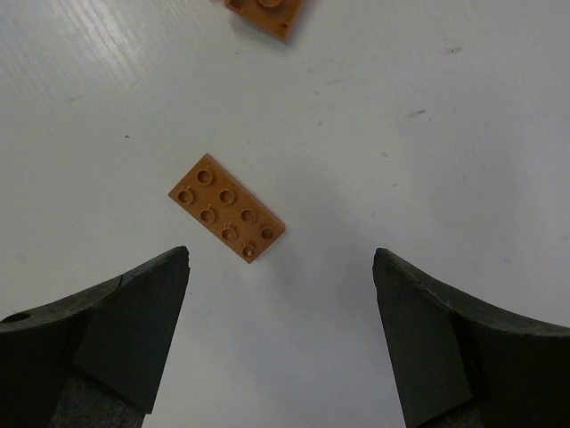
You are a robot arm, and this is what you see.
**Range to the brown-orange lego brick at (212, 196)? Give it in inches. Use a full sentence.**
The distance between the lens and the brown-orange lego brick at (212, 196) is 7.9 inches.

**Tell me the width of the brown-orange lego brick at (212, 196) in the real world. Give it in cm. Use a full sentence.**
Side to side, the width of the brown-orange lego brick at (212, 196) is about 3.3 centimeters.

